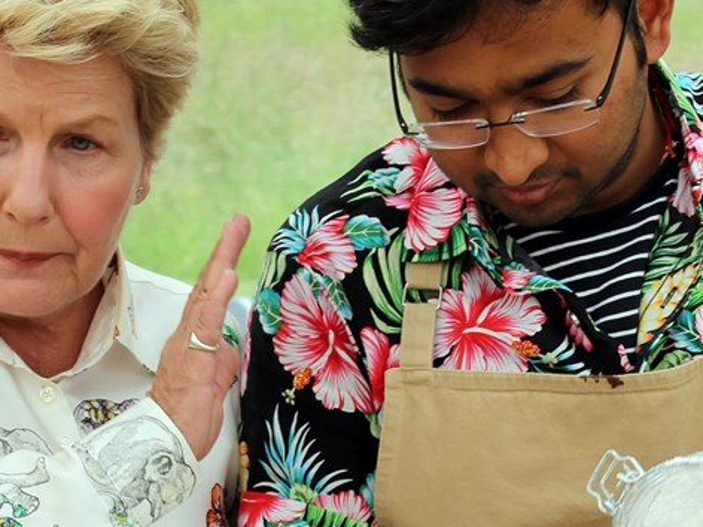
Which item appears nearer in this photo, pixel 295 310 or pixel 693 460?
pixel 693 460

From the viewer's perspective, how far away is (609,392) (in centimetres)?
177

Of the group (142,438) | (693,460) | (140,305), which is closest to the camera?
(693,460)

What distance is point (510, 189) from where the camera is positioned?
1754 mm

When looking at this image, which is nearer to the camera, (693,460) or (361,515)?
(693,460)

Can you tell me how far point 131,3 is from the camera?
5.81ft

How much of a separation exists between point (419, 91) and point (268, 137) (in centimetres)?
315

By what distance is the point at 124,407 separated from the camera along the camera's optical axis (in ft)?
6.21

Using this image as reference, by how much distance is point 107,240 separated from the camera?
1823mm

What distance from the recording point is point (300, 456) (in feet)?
5.98

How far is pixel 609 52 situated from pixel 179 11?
40 centimetres

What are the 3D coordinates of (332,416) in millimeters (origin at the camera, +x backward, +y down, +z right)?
(-1815, 139, -17)

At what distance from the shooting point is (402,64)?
5.68 ft

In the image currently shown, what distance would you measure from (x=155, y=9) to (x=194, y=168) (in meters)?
3.16

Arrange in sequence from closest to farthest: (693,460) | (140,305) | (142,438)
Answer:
1. (693,460)
2. (142,438)
3. (140,305)

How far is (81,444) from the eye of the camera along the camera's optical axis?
65.9 inches

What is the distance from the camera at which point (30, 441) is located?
1.82 meters

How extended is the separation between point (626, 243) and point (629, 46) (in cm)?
19

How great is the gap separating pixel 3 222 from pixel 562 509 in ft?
1.83

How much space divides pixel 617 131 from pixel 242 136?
3.17 m

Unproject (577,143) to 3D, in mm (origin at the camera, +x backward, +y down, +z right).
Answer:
(-1745, -104, 197)

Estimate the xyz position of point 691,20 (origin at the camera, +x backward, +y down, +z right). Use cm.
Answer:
(-432, -52, 73)
